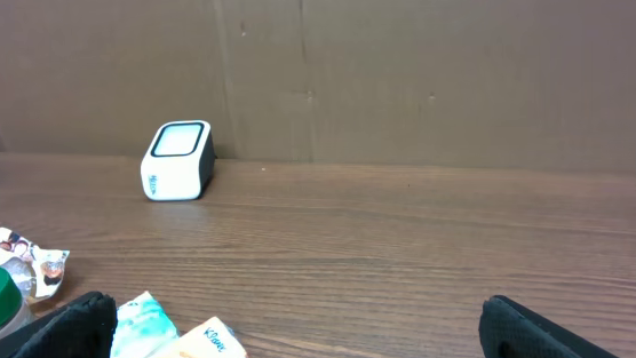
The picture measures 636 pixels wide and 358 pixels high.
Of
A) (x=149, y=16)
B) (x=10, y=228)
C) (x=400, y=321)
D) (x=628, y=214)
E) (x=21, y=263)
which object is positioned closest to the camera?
(x=400, y=321)

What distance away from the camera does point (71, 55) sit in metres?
0.691

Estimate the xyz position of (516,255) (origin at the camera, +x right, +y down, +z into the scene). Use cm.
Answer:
(20.9, 8.1, 39.7)

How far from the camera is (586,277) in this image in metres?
0.362

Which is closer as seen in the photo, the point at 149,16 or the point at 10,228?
the point at 10,228

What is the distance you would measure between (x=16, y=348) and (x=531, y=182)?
1.956 feet

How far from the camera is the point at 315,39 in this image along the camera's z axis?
567 millimetres

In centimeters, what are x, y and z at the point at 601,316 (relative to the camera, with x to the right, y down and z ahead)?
(23.9, 11.6, 32.1)

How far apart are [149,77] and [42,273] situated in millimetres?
413

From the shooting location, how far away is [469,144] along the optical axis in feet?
1.914

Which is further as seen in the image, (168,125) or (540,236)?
(168,125)

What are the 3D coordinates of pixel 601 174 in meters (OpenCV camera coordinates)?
(0.412, -0.007, 0.551)

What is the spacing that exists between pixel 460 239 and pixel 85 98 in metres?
0.738

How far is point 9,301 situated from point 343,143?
18.92 inches

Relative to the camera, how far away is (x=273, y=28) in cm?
57.3

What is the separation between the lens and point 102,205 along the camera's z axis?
0.552m

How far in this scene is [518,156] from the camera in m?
0.574

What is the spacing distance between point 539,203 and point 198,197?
473 millimetres

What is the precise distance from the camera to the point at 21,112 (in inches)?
31.10

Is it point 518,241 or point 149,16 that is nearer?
point 518,241

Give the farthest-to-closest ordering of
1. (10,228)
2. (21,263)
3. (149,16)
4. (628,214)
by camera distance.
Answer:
(149,16) > (10,228) > (628,214) > (21,263)

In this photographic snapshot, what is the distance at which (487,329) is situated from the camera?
0.095 m

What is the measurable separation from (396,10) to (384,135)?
0.187m
